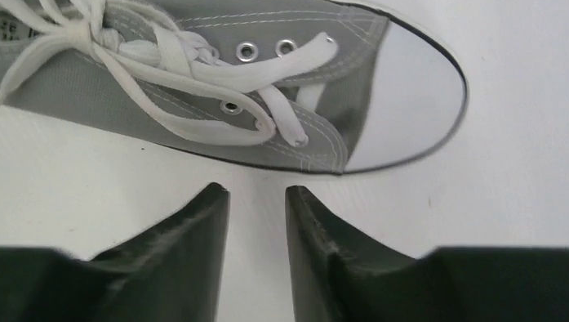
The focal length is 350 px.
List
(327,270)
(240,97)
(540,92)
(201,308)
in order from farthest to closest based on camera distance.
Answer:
(540,92) → (240,97) → (201,308) → (327,270)

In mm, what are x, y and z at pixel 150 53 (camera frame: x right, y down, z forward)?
(-51, -41, 128)

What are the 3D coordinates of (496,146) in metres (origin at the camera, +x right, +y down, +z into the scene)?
(0.125, -0.009, 0.214)

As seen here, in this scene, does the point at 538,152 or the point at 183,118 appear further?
the point at 538,152

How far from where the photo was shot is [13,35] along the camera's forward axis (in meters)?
0.14

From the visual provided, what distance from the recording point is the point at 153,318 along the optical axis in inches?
2.36

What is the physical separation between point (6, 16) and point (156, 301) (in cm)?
14.4

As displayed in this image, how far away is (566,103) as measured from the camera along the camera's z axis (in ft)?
0.69

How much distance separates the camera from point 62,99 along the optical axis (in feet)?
0.50

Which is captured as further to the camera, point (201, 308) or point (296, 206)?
point (296, 206)

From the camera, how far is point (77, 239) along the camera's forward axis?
197 millimetres

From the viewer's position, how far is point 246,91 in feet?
0.43

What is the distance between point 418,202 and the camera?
0.22m

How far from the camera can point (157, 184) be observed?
0.633 feet

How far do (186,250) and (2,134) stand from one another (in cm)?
15.6

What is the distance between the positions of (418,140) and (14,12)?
0.662 ft

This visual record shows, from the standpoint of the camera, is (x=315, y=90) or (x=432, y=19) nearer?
(x=315, y=90)

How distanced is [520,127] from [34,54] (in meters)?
0.25

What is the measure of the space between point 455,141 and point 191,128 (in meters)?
0.15

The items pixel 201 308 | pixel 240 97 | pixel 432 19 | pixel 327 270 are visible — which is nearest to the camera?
pixel 327 270

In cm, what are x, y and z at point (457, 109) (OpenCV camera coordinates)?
(9.7, -2.9, 20.3)

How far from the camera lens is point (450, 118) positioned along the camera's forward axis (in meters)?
0.20

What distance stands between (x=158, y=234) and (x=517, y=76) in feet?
0.68
